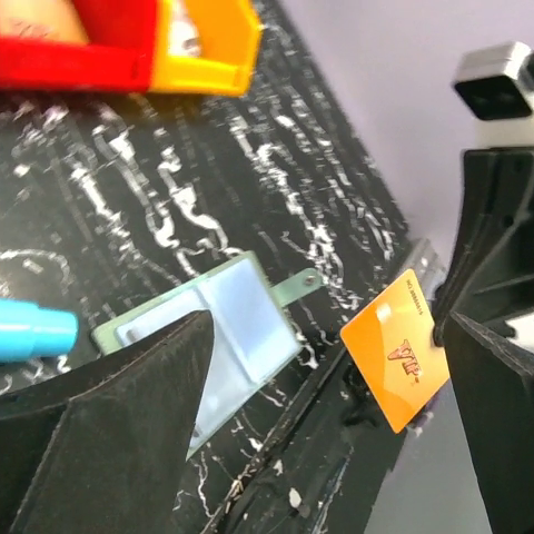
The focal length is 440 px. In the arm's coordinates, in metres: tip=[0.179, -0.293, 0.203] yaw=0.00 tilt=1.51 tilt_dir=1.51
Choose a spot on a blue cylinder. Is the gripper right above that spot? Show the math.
Blue cylinder: at (23, 330)
Spot straight below the gripper: (72, 420)
Offset right in the picture ~ -0.048 m
Offset up in the picture ~ 0.028 m
Picture right, in the arm's axes = (cos(yaw), sin(yaw)) = (cos(0.00), sin(0.00)) = (1.000, 0.000)
Picture up, in the arm's axes = (-sin(yaw), cos(yaw)) = (0.000, 1.000)
Move = offset right * picture right + offset up * picture up = -0.048 * (1.000, 0.000) + 0.028 * (0.000, 1.000) = (-0.048, 0.028) m
Goal = tip + move = (0.179, -0.293) + (-0.048, 0.028) = (0.131, -0.265) m
Distance to move = sqrt((-0.048)**2 + 0.028**2) = 0.056 m
Lined up (within 0.02 m)? 0.056 >= 0.02, so no
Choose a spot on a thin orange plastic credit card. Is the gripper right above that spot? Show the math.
Thin orange plastic credit card: at (399, 361)
Spot straight below the gripper: (72, 420)
Offset right in the picture ~ 0.096 m
Offset up in the picture ~ 0.027 m
Picture right, in the arm's axes = (cos(yaw), sin(yaw)) = (cos(0.00), sin(0.00)) = (1.000, 0.000)
Picture up, in the arm's axes = (-sin(yaw), cos(yaw)) = (0.000, 1.000)
Move = offset right * picture right + offset up * picture up = 0.096 * (1.000, 0.000) + 0.027 * (0.000, 1.000) = (0.096, 0.027) m
Goal = tip + move = (0.179, -0.293) + (0.096, 0.027) = (0.275, -0.266) m
Distance to move = sqrt(0.096**2 + 0.027**2) = 0.100 m
Lined up (within 0.02 m)? 0.100 >= 0.02, so no
